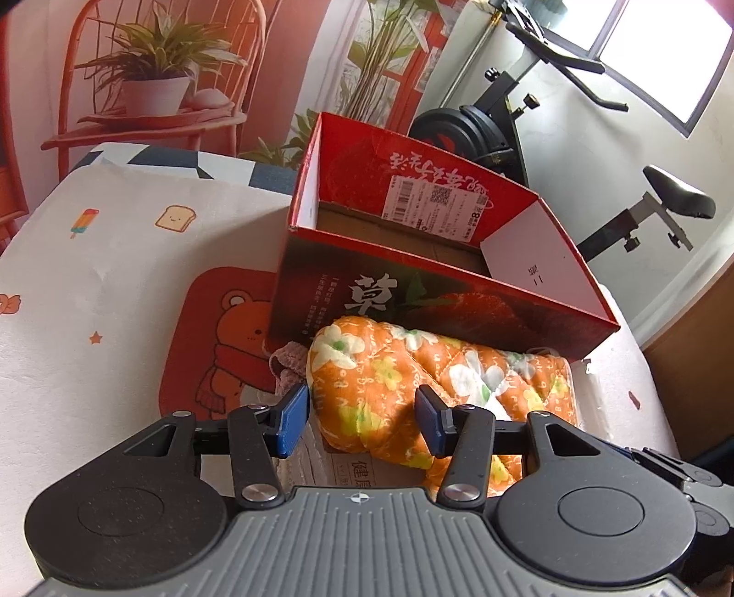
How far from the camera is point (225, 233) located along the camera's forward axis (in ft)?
1.116

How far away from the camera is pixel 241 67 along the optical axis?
549 millimetres

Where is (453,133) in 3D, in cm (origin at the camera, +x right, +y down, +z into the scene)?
(32.3, -63.4, 107.7)

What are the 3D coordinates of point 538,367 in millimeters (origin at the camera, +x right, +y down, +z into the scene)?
(119, 39, 208)

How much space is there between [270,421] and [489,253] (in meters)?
0.407

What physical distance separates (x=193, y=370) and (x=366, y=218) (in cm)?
28.0

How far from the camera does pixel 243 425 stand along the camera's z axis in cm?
8.8

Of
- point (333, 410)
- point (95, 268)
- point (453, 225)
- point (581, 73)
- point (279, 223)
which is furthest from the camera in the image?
point (581, 73)

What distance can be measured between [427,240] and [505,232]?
0.361 feet

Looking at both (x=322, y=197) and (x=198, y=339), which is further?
(x=322, y=197)

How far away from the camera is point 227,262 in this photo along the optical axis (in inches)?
12.41

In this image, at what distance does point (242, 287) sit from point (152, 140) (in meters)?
0.539

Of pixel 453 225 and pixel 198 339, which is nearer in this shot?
pixel 198 339

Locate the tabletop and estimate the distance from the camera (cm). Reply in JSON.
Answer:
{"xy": [115, 257], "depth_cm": 26.9}

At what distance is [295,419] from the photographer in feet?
0.373

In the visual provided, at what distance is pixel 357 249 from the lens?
18.7cm

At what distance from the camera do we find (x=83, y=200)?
11.55 inches

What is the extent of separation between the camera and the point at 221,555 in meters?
0.041

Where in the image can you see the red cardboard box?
[441,257]
